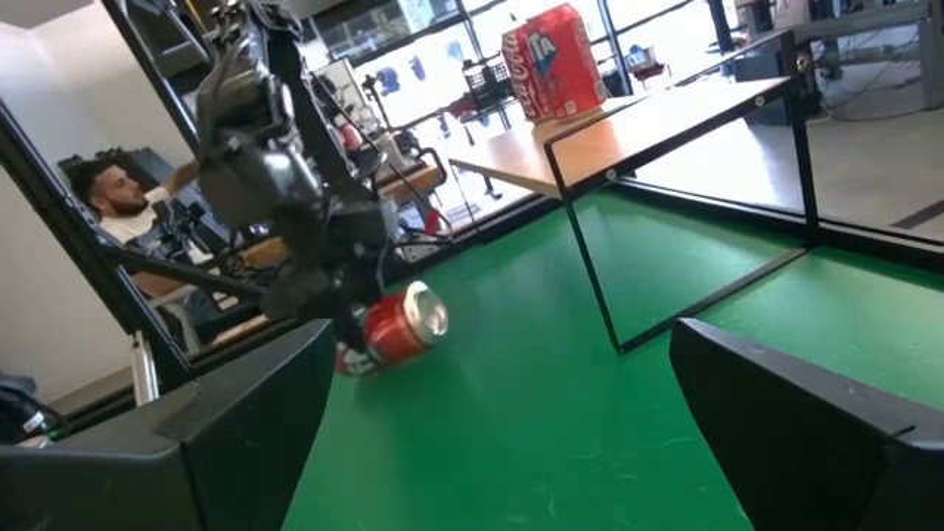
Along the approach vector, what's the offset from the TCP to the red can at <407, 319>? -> 319 mm
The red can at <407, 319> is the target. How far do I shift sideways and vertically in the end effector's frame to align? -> left by 73 mm / down by 154 mm
